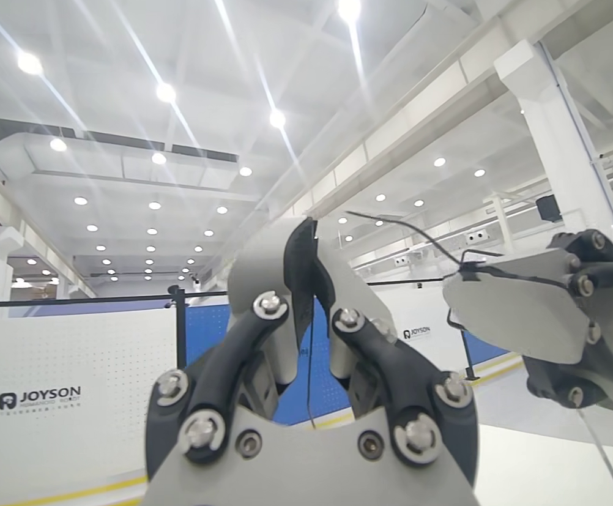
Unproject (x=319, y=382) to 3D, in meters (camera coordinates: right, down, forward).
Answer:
(0.085, 0.862, 1.977)

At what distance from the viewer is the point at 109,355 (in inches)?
60.75

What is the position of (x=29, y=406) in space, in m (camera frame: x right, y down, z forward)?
(-1.340, 0.746, 1.352)

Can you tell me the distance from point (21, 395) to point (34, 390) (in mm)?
58

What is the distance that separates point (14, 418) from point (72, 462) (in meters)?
0.342

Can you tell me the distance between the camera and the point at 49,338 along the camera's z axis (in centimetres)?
144.7

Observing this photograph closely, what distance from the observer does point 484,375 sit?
2.924 m

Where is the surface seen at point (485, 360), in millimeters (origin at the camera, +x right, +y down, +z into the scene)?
(1848, 1117, 3023)

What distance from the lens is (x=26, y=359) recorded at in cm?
138.4

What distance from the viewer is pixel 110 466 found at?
142.7cm

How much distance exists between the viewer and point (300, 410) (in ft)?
6.400

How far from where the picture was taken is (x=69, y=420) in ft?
4.608

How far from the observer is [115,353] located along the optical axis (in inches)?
61.20

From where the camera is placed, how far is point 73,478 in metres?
1.359
